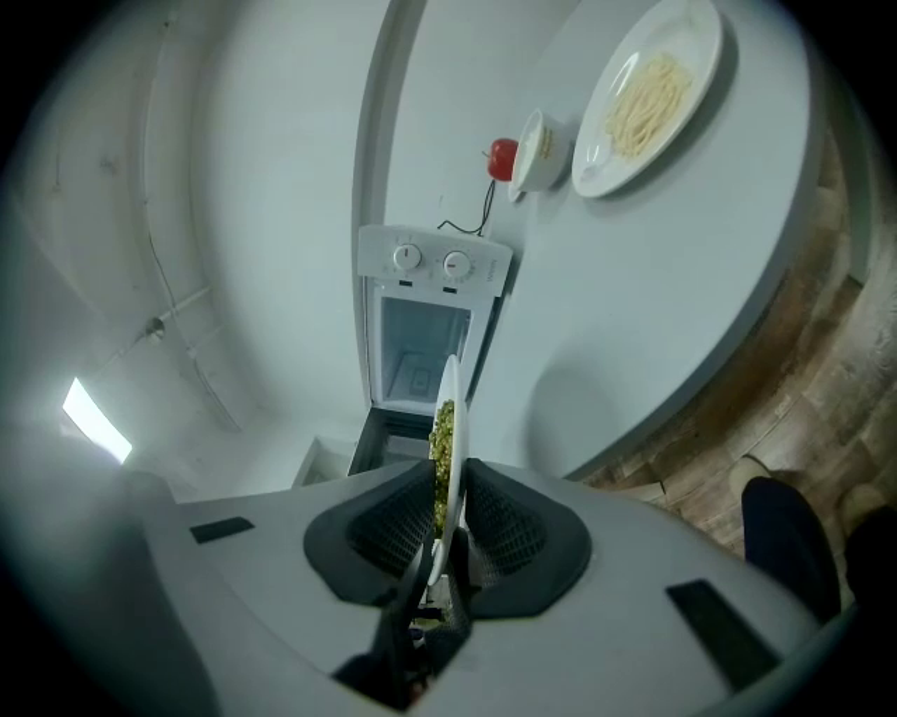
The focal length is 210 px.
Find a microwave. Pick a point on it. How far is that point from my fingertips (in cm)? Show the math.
Where the fingertips would meet: pixel (437, 458), depth ~ 10.7 cm
Microwave: pixel (435, 287), depth ~ 36.6 cm
Forward = object depth - fingertip depth = 36.6 - 10.7 = 25.9 cm
Right of the fingertips ~ -2.0 cm
Down from the fingertips ~ -18.0 cm
Straight-line distance = sqrt(forward**2 + right**2 + down**2) = sqrt(25.9**2 + (-2.0)**2 + (-18.0)**2) = 31.6 cm
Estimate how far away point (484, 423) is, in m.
0.387
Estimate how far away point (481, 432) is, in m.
0.395
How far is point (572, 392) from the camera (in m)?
0.151
